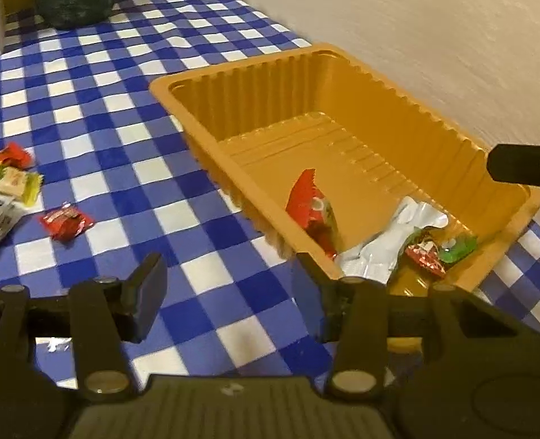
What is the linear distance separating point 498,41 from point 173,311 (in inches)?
14.56

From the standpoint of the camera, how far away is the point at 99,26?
0.52 m

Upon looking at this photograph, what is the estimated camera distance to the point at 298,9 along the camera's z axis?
556 millimetres

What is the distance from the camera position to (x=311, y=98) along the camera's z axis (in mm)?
425

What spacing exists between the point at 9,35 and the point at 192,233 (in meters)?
0.44

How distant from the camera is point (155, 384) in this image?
6.3 cm

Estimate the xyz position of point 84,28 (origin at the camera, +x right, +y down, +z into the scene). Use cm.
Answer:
(-25.9, -26.3, 50.6)

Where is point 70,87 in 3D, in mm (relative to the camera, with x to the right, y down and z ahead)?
(-218, -141, 408)

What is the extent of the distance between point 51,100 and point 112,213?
0.601 feet

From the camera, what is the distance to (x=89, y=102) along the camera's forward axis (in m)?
0.39

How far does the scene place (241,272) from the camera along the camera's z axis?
0.29 meters

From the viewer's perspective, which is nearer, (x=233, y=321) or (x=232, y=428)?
(x=232, y=428)

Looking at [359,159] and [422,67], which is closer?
[359,159]

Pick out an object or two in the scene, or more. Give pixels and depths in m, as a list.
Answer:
- small red candy (67,222): 0.275 m
- orange plastic tray (242,69): 0.356 m
- silver-white wrapper (384,246): 0.287 m
- red packet (310,208): 0.256 m

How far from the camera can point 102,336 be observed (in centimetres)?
7.6

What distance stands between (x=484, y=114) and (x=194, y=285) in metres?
0.33

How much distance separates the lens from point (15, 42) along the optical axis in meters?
0.46

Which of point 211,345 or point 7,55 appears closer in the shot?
point 211,345
